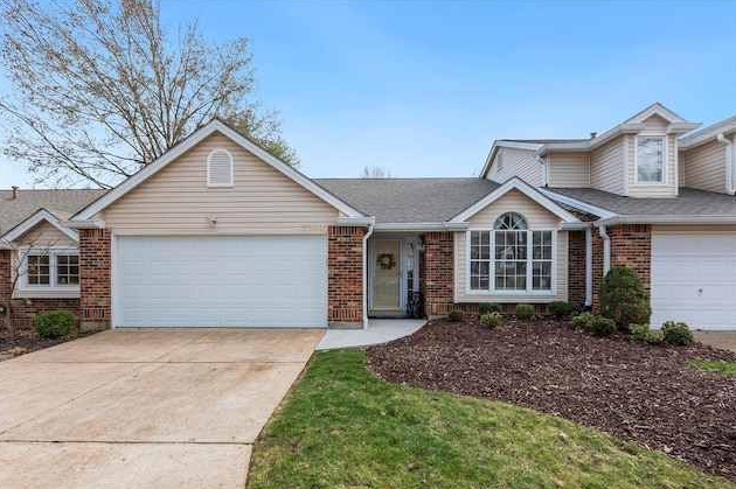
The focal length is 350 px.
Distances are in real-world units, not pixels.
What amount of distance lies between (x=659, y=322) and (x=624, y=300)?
177cm

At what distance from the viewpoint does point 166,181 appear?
343 inches

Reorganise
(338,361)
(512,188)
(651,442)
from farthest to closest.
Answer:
1. (512,188)
2. (338,361)
3. (651,442)

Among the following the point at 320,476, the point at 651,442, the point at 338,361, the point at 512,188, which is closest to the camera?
the point at 320,476

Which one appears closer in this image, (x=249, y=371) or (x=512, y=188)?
(x=249, y=371)

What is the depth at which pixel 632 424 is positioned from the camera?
3822 mm

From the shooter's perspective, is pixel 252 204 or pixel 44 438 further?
pixel 252 204

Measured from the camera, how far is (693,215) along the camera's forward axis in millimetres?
8354

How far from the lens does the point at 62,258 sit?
31.4ft

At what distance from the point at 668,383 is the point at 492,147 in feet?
39.7

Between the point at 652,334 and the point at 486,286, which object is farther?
the point at 486,286

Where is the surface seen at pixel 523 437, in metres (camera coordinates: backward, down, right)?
(-3.47, 1.91, 1.54)

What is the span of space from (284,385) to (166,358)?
9.46ft

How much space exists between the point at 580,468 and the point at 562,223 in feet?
25.3

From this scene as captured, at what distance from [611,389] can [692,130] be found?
957 cm

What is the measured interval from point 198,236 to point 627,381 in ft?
30.0

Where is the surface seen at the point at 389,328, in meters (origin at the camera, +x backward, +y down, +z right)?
(-8.80, 2.12, 0.54)

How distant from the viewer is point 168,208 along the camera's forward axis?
8743 millimetres

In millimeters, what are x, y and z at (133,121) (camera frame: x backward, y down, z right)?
(-14933, -5229, -9998)

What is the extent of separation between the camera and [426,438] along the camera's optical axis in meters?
3.42

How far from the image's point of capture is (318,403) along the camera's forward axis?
4257 mm

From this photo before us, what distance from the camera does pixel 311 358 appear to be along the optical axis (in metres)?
6.31

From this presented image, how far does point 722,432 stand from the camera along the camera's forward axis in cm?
358
